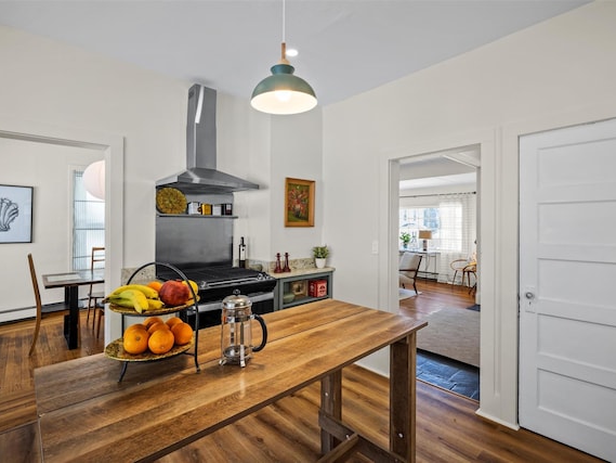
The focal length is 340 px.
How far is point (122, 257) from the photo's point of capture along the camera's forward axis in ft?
8.90

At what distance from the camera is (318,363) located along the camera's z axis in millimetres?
1226

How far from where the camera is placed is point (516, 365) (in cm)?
230

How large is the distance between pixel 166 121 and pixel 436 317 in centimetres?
439

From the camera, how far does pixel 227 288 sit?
2773 millimetres

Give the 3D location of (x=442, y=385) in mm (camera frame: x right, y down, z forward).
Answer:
(1172, 1343, 2927)

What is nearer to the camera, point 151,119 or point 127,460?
point 127,460

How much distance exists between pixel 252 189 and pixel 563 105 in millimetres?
2382

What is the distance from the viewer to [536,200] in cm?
220

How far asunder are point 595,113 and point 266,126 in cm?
261

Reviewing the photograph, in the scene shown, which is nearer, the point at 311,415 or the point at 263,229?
the point at 311,415

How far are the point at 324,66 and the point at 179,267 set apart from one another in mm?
2231

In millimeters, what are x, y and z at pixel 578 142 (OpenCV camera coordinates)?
(1653, -543, 2041)

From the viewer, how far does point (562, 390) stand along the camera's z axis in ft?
6.94

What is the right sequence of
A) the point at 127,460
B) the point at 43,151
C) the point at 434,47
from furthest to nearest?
1. the point at 43,151
2. the point at 434,47
3. the point at 127,460

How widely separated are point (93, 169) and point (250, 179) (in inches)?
62.6

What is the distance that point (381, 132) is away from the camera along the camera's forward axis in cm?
315

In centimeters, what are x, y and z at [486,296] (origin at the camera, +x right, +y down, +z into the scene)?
(131, 48, 247)

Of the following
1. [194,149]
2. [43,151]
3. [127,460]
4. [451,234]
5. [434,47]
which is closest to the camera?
[127,460]

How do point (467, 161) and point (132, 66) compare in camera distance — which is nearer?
point (132, 66)

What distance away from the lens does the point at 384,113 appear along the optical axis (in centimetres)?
312

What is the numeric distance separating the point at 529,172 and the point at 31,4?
3.28 meters

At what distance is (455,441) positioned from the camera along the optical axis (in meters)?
2.16
